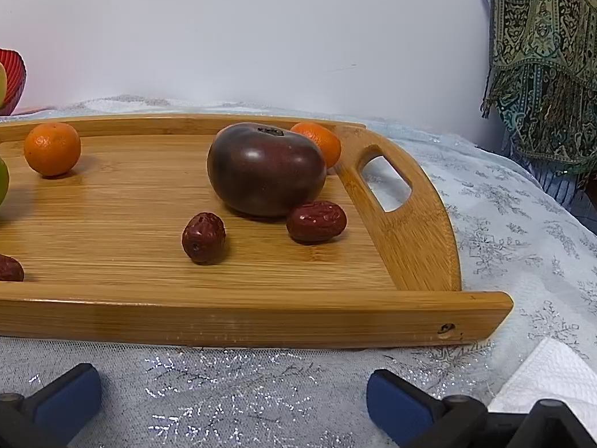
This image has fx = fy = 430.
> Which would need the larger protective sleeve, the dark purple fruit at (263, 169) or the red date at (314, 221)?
the dark purple fruit
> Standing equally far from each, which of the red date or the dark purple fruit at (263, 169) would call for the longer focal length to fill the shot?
the red date
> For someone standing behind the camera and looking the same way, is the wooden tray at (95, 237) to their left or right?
left
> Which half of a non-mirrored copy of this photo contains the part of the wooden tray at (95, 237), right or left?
left
